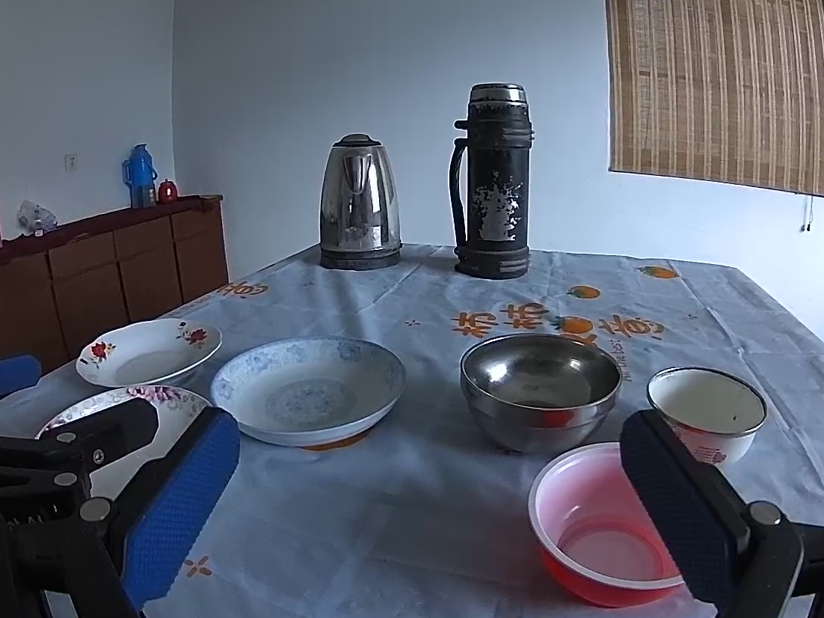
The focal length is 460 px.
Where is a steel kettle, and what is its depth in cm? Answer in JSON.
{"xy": [359, 204], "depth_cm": 83.0}
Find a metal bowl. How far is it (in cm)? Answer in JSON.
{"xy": [537, 393], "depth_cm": 37.2}
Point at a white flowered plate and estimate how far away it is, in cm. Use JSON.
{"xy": [297, 390], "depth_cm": 41.8}
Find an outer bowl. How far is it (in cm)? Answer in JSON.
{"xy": [604, 551], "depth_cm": 22.5}
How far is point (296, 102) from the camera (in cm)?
222.8
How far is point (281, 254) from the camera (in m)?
2.52
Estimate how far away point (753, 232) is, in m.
1.70
